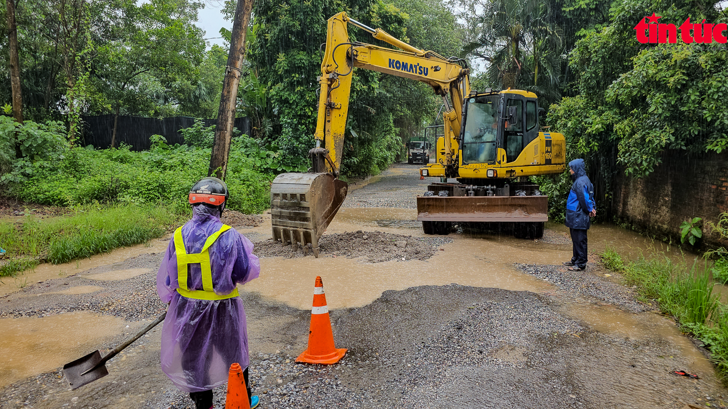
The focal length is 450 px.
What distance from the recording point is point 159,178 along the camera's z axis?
11.9 m

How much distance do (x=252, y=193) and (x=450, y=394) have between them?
1079 cm

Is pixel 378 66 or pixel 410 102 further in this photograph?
pixel 410 102

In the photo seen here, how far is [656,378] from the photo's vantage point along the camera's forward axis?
12.2ft

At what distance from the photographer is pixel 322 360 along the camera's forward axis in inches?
155

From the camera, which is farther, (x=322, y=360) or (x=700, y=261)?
(x=700, y=261)

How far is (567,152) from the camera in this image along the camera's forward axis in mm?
12224

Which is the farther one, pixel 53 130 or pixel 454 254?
pixel 53 130

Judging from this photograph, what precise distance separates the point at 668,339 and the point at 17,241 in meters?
9.94

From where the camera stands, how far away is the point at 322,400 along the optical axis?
11.1 feet

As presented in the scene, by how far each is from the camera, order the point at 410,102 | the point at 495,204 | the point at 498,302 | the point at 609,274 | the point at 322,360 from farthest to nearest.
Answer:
the point at 410,102 > the point at 495,204 > the point at 609,274 > the point at 498,302 > the point at 322,360

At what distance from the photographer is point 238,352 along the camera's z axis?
2.88 metres

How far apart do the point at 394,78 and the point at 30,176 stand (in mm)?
16319

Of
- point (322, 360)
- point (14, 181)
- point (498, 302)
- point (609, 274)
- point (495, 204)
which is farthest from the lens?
point (14, 181)

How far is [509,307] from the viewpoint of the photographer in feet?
17.4

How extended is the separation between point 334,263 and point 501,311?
3.06 meters

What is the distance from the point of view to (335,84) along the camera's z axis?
27.6 ft

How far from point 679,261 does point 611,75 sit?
494 cm

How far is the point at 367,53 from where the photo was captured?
9152 millimetres

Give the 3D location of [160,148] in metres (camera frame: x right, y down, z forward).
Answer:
(-7.85, -2.17, 17.30)

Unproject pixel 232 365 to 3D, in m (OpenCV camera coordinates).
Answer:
(-0.77, 0.94, 2.62)

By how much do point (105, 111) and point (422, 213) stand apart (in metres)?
16.0

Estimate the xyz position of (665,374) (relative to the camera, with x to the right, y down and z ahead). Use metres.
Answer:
(2.55, 1.44, 3.77)
